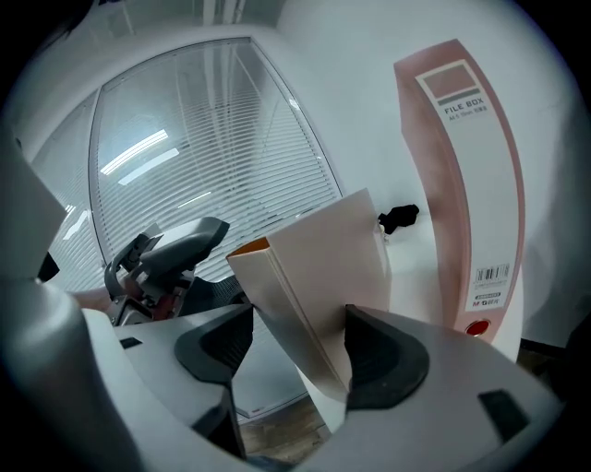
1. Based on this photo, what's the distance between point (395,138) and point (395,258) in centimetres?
That's roughly 57.4 cm.
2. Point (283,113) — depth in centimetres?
57.4 cm.
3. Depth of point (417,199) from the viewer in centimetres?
About 55.9 cm.
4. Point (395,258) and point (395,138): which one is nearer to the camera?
I'd say point (395,258).
